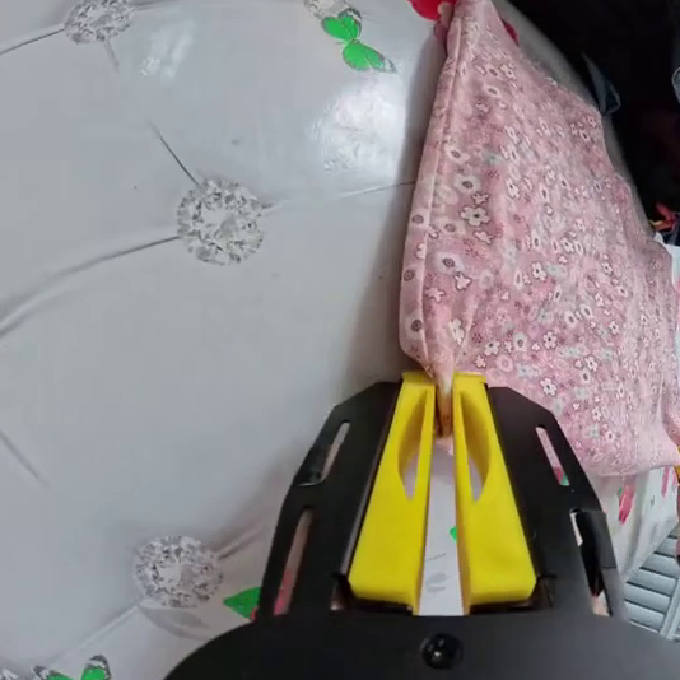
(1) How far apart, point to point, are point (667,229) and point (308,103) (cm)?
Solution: 56.3
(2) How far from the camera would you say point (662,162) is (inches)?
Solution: 12.1
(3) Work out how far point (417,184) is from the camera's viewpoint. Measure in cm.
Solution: 16.3
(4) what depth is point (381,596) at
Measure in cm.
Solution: 5.7
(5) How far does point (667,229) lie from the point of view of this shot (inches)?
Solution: 15.1
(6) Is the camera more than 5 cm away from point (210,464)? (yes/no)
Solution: Yes
